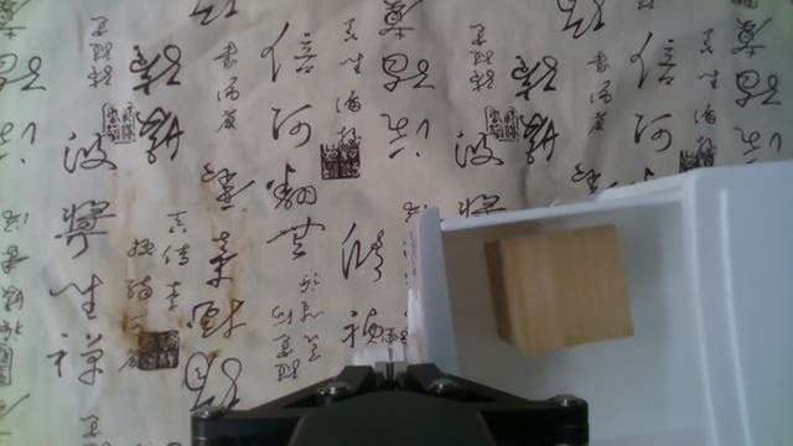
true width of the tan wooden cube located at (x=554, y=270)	76 millimeters
